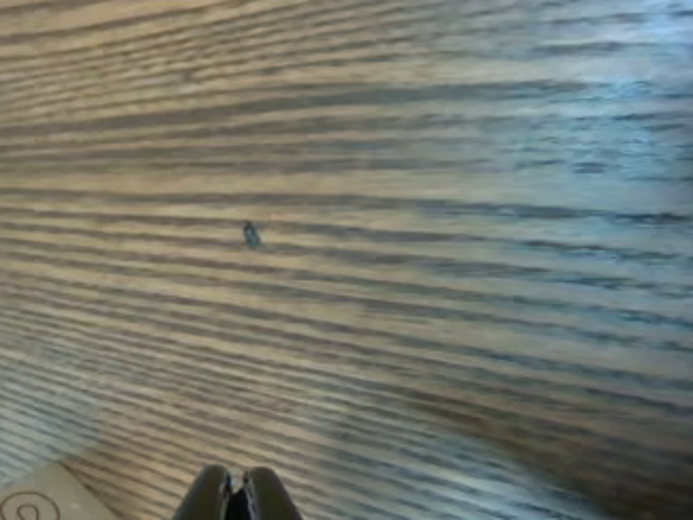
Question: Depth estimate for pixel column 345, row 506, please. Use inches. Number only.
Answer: 4.7

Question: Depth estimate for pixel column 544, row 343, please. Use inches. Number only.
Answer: 4.0

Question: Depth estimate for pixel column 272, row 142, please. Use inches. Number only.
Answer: 4.6

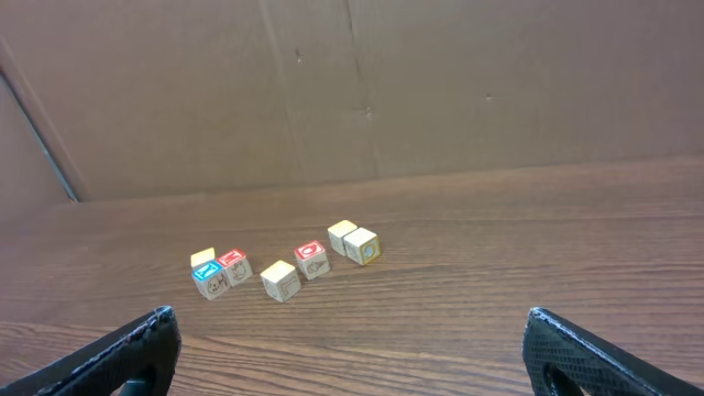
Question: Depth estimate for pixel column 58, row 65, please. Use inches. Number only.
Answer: 29.6

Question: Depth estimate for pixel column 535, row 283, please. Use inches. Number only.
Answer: 13.4

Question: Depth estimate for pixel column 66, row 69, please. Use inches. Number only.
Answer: 29.5

